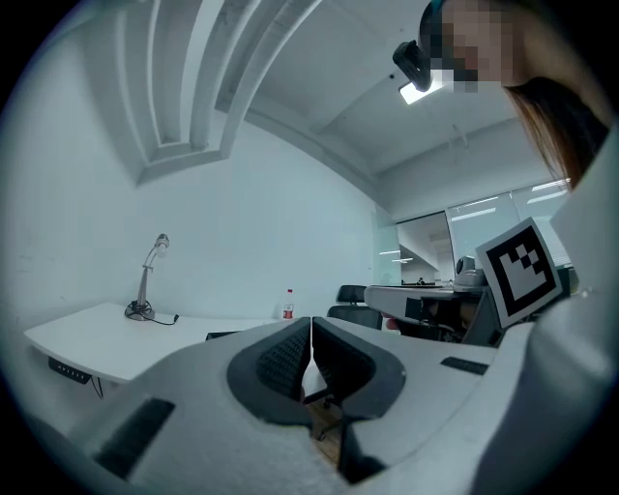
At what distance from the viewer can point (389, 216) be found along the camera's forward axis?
2289 millimetres

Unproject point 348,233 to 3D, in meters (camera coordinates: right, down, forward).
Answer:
(0.419, -0.146, 1.568)

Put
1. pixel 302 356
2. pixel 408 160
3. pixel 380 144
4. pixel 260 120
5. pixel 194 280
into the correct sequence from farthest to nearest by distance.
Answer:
pixel 408 160 → pixel 380 144 → pixel 260 120 → pixel 194 280 → pixel 302 356

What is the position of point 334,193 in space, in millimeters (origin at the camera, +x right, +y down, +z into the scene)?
(260, -582, 1537)

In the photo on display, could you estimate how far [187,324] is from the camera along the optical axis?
1.752 feet

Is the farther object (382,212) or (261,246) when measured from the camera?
(382,212)

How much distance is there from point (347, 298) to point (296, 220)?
85.4 centimetres

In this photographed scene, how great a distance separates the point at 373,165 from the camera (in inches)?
101.54

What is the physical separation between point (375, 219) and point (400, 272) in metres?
0.98

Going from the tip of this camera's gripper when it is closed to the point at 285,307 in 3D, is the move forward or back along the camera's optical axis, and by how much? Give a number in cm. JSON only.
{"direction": "forward", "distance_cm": 79.1}

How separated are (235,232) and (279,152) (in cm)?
85.8

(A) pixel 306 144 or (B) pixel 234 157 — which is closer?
(B) pixel 234 157

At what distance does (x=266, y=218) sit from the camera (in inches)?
40.35

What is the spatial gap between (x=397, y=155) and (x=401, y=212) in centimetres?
109.8

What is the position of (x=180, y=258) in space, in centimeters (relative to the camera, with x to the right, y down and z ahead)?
(-72.9, 6.7, 65.9)

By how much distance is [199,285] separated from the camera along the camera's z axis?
2.301ft

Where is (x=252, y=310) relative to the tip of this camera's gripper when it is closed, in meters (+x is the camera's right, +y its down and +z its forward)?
(-0.379, 0.361, 0.752)

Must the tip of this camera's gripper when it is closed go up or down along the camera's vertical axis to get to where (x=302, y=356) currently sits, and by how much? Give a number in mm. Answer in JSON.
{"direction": "down", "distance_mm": 24}

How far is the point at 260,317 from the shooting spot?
884 mm

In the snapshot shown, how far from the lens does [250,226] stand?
3.104 feet

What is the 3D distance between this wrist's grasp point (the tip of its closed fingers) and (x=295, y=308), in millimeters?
1033

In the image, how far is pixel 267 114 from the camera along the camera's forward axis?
1332 mm

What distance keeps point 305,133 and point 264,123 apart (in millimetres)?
564

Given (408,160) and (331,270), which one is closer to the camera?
(331,270)

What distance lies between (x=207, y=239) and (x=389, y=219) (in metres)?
2.48

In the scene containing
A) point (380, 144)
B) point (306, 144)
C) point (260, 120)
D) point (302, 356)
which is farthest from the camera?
point (380, 144)

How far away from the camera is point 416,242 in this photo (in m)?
3.50
